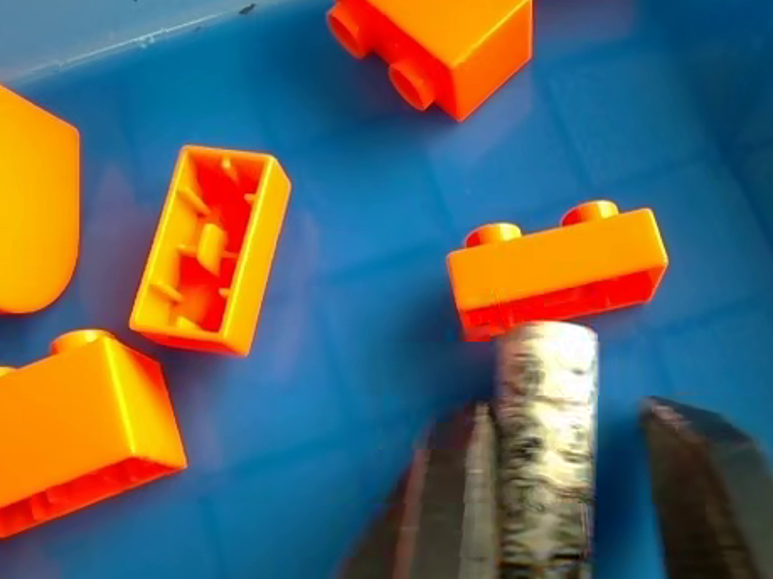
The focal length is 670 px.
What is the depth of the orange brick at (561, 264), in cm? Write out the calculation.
Actual span ≈ 3.1 cm
Edges: (451, 291), (663, 241)
Span in pixels = √((663 - 451)² + (291 - 241)²) = 218 px
Depth = focal length × actual span / span in pixels = 670 × 3.1 / 218 = 9.5 cm
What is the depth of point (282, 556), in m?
0.098
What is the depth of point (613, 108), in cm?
11.4
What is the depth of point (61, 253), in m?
0.108
